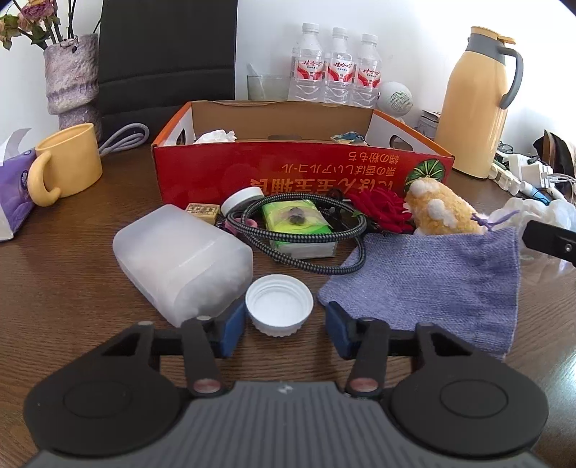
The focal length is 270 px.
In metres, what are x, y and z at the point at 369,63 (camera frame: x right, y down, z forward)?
(0.168, -0.361, 0.442)

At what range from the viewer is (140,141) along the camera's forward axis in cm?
40.2

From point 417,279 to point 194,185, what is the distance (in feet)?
0.692

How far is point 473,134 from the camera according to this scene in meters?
0.392

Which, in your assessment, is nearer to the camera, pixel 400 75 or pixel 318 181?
pixel 318 181

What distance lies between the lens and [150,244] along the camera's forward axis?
0.157m

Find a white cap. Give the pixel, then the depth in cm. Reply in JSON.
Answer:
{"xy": [279, 305], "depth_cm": 15.3}

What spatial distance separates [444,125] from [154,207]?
0.533 m

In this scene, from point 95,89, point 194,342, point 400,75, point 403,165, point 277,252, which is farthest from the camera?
point 400,75

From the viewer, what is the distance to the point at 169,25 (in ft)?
1.003

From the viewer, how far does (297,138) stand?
451 millimetres

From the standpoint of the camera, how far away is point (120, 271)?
18.8 cm

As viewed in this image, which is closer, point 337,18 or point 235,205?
point 235,205

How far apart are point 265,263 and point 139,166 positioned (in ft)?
0.890

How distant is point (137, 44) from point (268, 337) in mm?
490

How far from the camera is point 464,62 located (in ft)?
1.143

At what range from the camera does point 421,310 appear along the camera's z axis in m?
0.169

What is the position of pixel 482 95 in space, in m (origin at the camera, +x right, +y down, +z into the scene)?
(0.363, -0.270, 0.344)
